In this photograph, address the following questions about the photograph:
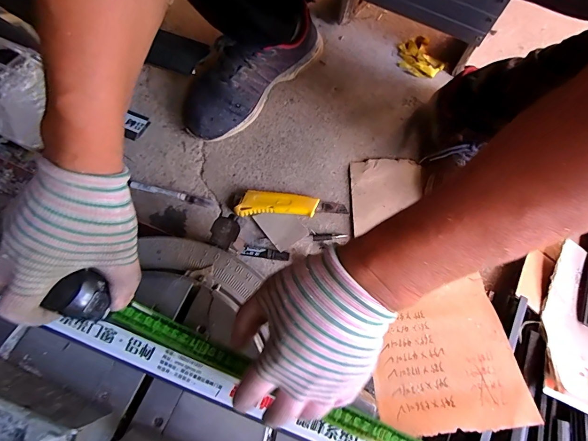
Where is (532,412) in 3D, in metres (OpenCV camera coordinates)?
(0.280, 0.225, 0.375)

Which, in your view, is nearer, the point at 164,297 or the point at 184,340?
the point at 184,340

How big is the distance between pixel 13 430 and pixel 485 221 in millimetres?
457

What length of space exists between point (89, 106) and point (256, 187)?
307mm

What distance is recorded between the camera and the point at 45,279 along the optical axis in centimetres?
27.5

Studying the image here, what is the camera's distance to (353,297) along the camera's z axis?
24.1 cm

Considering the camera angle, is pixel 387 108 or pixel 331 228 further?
pixel 387 108

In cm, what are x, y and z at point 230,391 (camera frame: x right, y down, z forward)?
(-6.4, 17.4, 34.7)

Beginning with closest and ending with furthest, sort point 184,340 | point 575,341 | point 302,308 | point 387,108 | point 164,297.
point 302,308 → point 184,340 → point 164,297 → point 575,341 → point 387,108

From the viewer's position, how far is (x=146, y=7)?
0.261 metres

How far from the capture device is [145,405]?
14.23 inches

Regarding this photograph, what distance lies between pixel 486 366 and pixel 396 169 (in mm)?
311

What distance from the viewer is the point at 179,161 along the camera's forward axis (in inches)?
22.17

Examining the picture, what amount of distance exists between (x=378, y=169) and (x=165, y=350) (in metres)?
0.396

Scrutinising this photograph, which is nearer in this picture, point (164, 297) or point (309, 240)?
point (164, 297)

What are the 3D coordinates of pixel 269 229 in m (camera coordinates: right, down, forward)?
(-0.036, 0.014, 0.519)

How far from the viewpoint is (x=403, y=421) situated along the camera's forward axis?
0.370 metres

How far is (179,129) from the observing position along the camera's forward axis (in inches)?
22.89

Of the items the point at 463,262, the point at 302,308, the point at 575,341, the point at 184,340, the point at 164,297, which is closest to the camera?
the point at 463,262

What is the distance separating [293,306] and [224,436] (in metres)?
0.207

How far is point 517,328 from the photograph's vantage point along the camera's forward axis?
0.439 m

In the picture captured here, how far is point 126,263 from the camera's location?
0.311 m

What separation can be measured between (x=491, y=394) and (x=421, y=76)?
526 mm
